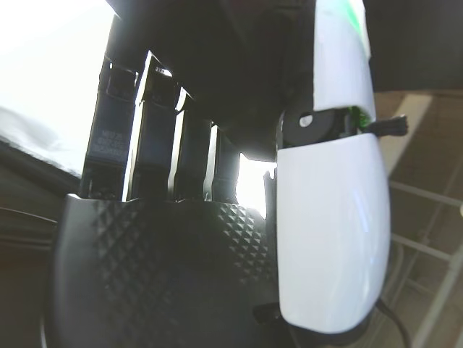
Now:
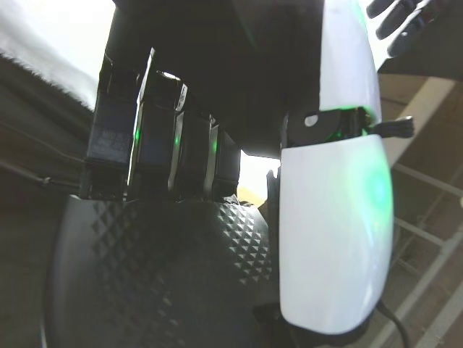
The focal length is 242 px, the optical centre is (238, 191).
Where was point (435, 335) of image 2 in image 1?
out of view
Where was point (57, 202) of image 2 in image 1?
[2, 258]
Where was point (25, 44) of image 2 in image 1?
out of view
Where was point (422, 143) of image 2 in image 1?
[410, 157]
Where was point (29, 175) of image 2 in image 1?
out of view
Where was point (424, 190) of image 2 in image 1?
[420, 204]
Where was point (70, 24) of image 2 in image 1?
out of view
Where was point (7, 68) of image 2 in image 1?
out of view
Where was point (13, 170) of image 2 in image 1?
out of view
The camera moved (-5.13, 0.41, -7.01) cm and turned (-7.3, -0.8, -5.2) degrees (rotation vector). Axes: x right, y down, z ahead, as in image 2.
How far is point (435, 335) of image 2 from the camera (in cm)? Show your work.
Match in image 1: out of view, so can't triangulate
Estimated depth ≈ 184.8 cm
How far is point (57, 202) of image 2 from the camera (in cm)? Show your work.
Match in image 1: (2, 258)
Lens distortion: too large to triangulate
Estimated depth ≈ 54.4 cm
